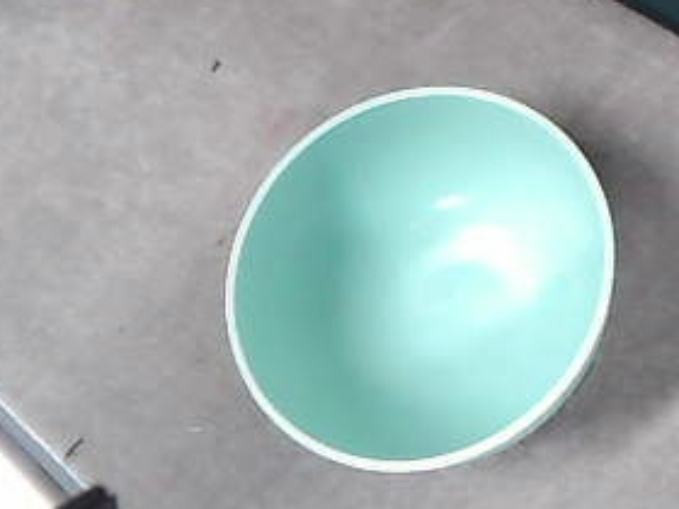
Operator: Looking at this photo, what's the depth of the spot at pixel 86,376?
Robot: 418 mm
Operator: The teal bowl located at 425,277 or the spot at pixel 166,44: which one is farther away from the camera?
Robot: the spot at pixel 166,44
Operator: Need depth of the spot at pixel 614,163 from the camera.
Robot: 368 mm
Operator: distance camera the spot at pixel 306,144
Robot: 359 mm
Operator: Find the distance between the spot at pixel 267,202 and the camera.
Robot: 362 mm
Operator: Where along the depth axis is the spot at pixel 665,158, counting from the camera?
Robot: 361 mm
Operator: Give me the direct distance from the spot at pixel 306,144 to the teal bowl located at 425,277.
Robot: 64 mm
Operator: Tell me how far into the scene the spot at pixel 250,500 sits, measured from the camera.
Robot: 376 mm
